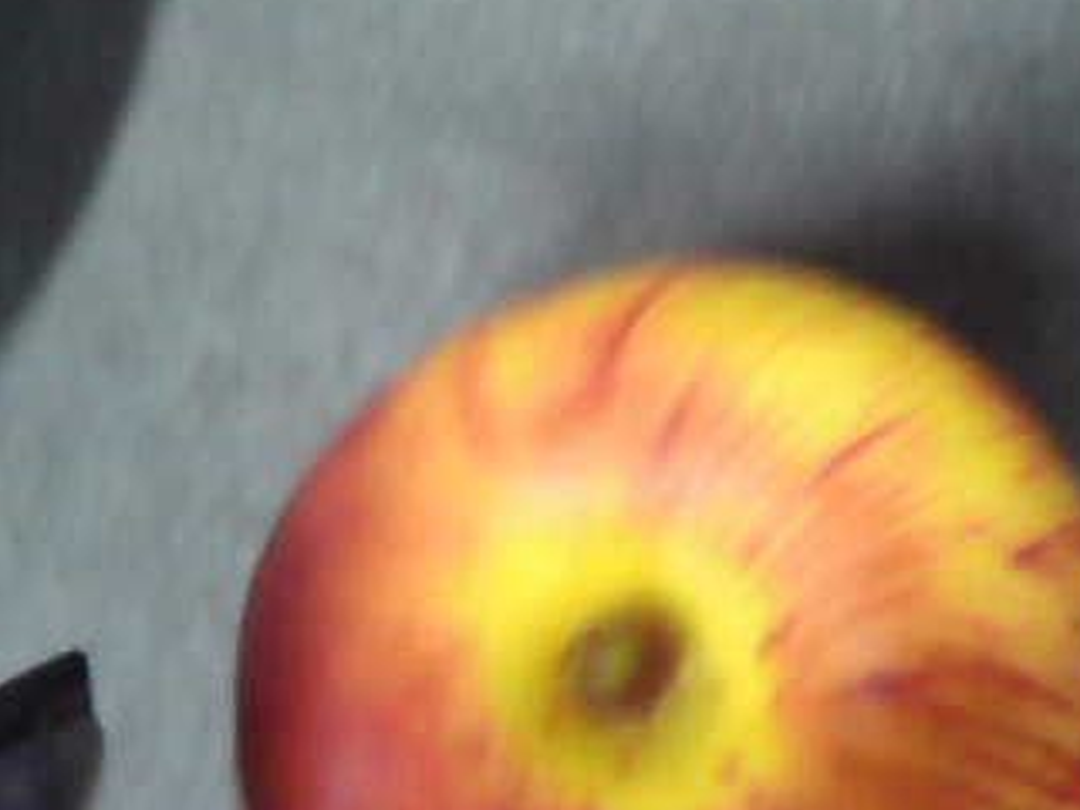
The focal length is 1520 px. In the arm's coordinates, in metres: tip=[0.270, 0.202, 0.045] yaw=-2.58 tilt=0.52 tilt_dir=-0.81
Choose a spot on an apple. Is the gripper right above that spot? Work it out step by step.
Apple: pixel (680, 693)
Going straight down, the gripper lands at: (612, 697)
Gap right in the image ≈ 0.007 m
Gap up in the image ≈ 0.002 m
Image right, in the arm's axes = (cos(yaw), sin(yaw)) = (cos(-2.58), sin(-2.58)) = (-0.846, -0.533)
Image up, in the arm's axes = (-sin(yaw), cos(yaw)) = (0.533, -0.846)
Move = gap right × image right + gap up × image up = 0.007 × (-0.846, -0.533) + 0.002 × (0.533, -0.846) = (-0.005, -0.005) m
Target = tip + move = (0.270, 0.202) + (-0.005, -0.005) = (0.265, 0.197) m
Length of the move = √((-0.005)² + (-0.005)²) = 0.007 m
Lined up (within 0.02 m)? 0.007 < 0.02, so yes
